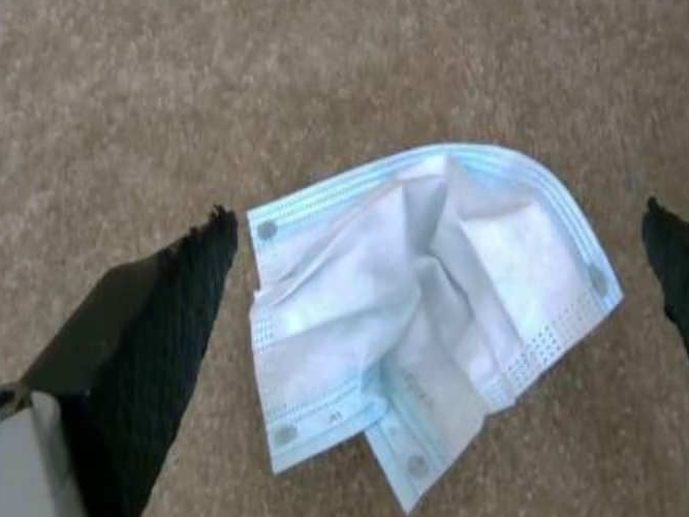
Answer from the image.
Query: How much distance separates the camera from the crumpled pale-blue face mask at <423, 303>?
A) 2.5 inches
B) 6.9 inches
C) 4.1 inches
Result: B
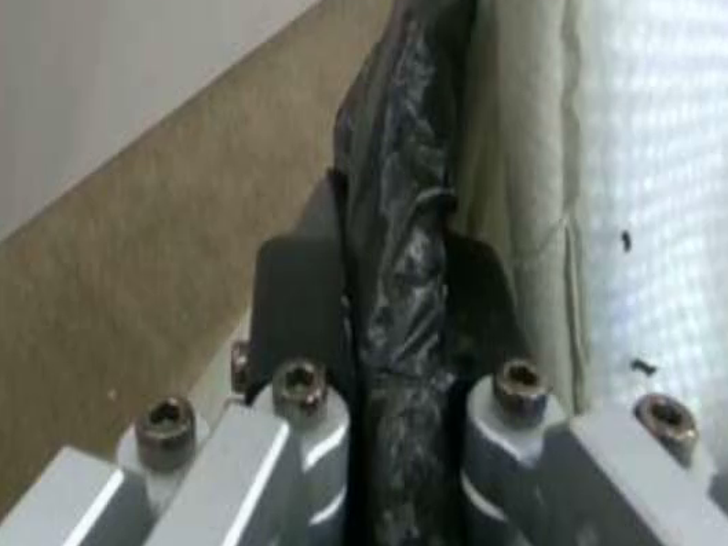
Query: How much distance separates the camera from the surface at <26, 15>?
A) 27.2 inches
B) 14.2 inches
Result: B
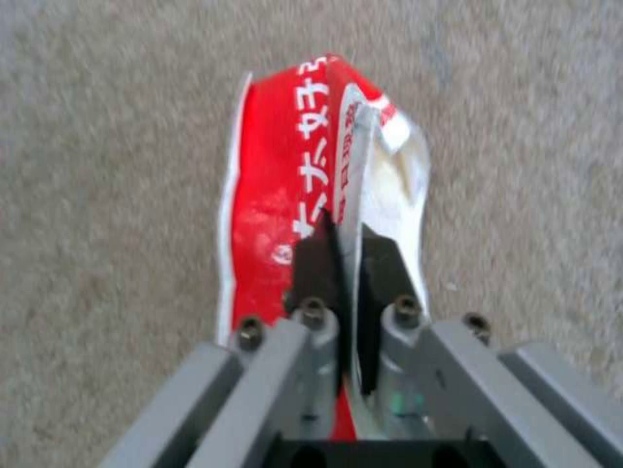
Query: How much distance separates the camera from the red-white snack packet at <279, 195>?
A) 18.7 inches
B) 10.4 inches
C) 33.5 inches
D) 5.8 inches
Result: D
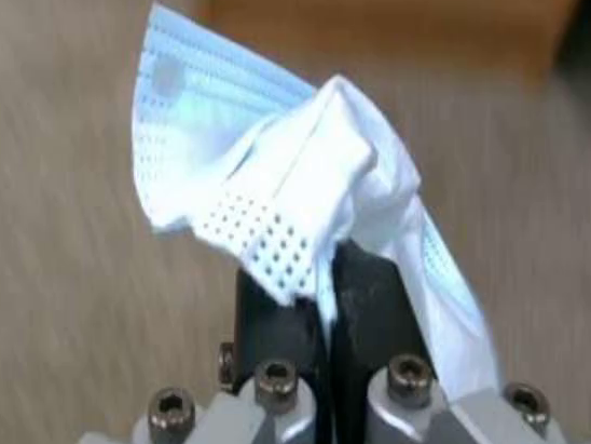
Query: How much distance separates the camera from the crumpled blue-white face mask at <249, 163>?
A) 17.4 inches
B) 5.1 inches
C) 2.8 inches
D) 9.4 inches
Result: B
